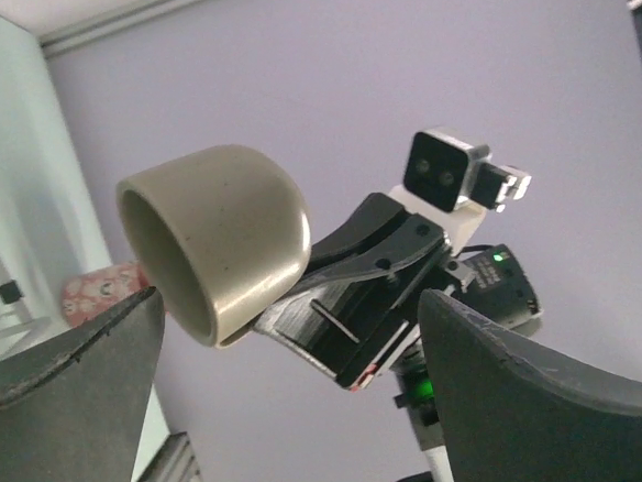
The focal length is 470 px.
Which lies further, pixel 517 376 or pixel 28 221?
pixel 28 221

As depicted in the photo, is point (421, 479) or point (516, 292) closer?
point (516, 292)

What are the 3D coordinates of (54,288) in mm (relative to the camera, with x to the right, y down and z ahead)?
(-355, 63, 605)

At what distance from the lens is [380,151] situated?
802 millimetres

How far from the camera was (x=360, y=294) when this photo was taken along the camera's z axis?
256mm

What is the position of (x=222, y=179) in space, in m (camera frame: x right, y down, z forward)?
(-0.033, -0.020, 0.157)

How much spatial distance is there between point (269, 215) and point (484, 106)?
727 mm

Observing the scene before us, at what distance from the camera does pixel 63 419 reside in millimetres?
81

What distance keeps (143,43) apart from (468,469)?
85.0 centimetres

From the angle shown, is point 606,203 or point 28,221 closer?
point 28,221

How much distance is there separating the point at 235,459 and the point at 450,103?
735mm

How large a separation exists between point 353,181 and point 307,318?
0.598 meters

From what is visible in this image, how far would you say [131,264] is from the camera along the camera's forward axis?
621 mm

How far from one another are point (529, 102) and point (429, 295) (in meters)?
0.763

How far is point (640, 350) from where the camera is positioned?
83.5 centimetres

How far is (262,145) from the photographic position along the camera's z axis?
31.58 inches

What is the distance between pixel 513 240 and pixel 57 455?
2.706 feet

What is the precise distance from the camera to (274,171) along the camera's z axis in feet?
0.551

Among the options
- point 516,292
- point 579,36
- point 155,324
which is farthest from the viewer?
point 579,36

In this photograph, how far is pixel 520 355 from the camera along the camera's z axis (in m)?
0.092

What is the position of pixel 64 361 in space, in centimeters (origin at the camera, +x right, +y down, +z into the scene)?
(-4.7, 2.2, 8.4)

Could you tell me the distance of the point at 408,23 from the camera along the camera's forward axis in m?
0.781

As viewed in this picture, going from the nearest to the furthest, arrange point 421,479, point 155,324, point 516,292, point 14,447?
point 14,447
point 155,324
point 516,292
point 421,479
